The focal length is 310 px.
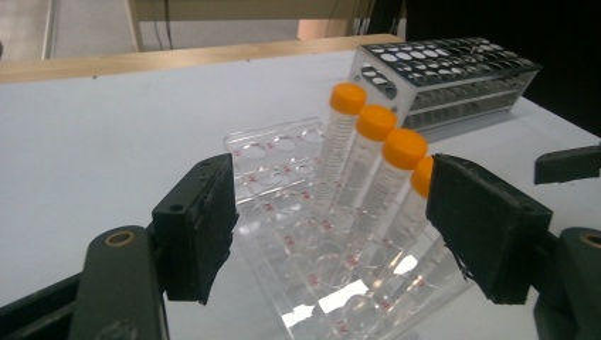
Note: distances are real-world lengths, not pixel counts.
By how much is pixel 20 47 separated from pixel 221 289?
224.9 cm

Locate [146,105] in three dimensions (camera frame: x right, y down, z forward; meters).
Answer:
(-0.173, -0.073, 0.344)

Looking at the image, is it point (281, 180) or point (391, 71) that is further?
point (391, 71)

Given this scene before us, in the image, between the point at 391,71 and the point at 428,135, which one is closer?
the point at 391,71

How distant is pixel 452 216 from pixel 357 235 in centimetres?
8.4

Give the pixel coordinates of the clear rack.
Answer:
(274, 152)

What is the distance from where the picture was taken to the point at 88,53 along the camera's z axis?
5.914 ft

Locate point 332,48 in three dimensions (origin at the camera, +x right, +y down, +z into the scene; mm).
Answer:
(61, -233, 590)

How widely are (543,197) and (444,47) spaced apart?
0.220 m

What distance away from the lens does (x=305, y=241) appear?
0.535 ft

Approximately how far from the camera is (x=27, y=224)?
0.220 metres

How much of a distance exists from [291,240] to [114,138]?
0.233 m

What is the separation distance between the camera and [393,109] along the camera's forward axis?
1.123 feet

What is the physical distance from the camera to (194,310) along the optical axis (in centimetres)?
19.4

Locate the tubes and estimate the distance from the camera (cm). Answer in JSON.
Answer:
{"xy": [376, 123], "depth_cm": 16.1}

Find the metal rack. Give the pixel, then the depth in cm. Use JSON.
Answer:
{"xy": [454, 78], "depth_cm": 33.8}

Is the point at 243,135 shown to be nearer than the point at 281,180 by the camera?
No

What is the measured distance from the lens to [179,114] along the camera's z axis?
34.2cm

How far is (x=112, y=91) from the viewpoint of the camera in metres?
0.354

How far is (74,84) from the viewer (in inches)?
13.89
